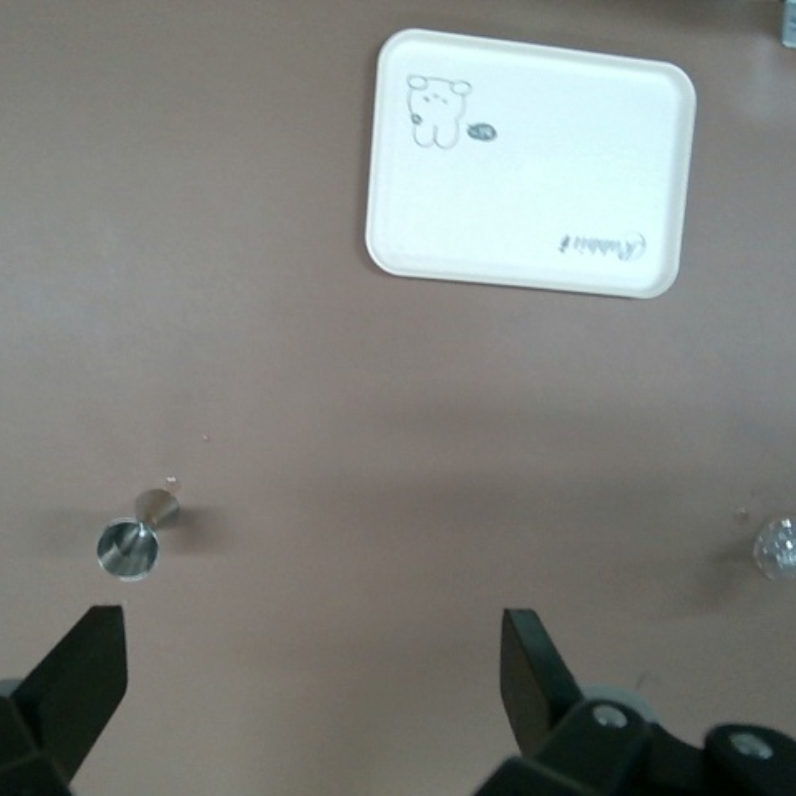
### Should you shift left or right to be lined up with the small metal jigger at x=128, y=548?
From what I can see, left.

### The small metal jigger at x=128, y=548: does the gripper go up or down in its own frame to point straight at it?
Go down.

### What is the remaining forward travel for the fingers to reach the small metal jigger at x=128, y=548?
About 33.0 cm, forward only.

